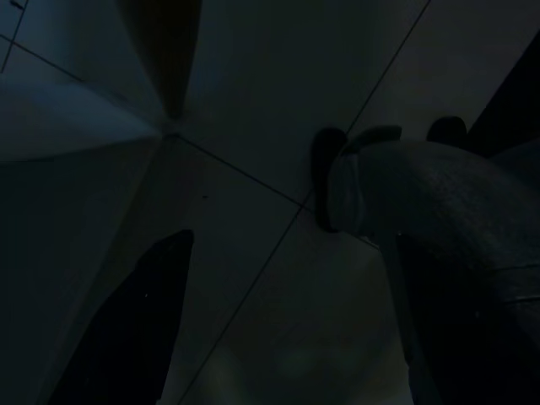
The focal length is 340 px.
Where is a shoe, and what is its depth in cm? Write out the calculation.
Position in the image: (326, 145)
Edge pixels: (320, 227), (330, 128)
Span in the image = sqrt((330 - 320)^2 + (227 - 128)^2) = 100 px
True span ≈ 17.6 cm
Distance from the camera = focal length * true span / span in the image = 340 * 17.6 / 100 = 59.8 cm
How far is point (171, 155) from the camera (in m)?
0.587
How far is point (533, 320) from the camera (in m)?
0.104
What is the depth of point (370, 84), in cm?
56.5
